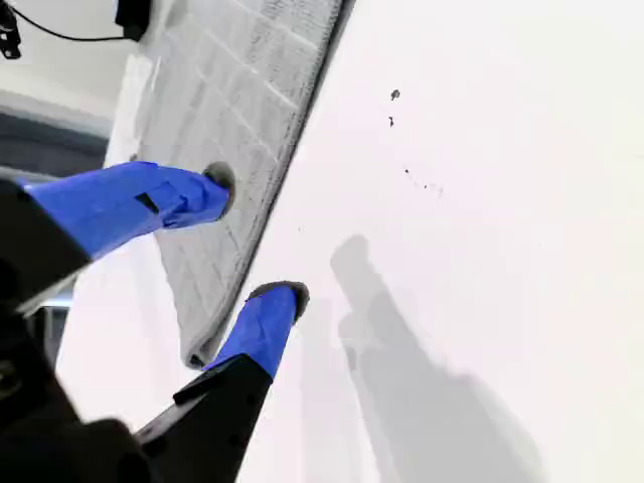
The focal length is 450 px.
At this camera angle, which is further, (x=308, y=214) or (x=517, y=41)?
(x=308, y=214)

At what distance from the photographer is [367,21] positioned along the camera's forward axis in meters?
0.174

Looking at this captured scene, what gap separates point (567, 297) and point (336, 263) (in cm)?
8.4

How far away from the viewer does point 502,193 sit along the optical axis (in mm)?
118

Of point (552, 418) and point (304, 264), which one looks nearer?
point (552, 418)

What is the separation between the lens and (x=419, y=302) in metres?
0.135

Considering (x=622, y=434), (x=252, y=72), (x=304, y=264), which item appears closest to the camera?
(x=622, y=434)

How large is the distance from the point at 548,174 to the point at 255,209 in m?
0.147

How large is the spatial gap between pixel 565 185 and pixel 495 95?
3.4 cm

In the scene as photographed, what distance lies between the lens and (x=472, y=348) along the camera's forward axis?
11.9cm

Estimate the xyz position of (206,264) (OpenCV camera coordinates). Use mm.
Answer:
(-69, 14, 266)

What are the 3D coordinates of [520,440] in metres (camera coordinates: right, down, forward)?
(0.045, 0.046, 0.105)

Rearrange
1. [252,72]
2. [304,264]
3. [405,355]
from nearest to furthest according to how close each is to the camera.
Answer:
[405,355] < [304,264] < [252,72]

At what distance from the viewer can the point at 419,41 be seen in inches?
5.91

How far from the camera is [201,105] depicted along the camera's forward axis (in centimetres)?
33.8

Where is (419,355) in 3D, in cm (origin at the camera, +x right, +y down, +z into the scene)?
(2.7, 3.3, 13.2)

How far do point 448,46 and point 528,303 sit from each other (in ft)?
0.266

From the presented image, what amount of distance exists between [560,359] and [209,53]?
0.324 m

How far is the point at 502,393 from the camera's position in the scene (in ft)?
0.362

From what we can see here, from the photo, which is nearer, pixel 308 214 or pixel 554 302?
pixel 554 302

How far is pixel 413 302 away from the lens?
0.137 metres

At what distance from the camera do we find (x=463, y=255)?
12.5cm
